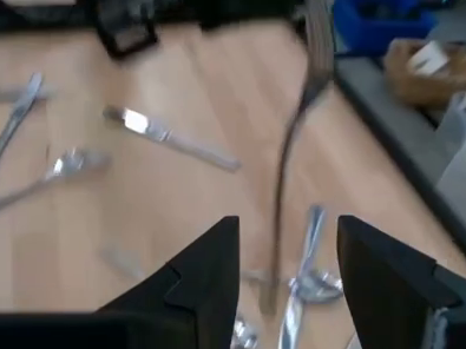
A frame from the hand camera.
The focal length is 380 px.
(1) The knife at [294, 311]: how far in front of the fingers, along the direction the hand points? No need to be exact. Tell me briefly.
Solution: 24 cm in the pointing direction.
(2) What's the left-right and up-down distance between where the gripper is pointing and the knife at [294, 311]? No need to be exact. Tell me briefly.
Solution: Adjust 3 cm to the right and 24 cm down.
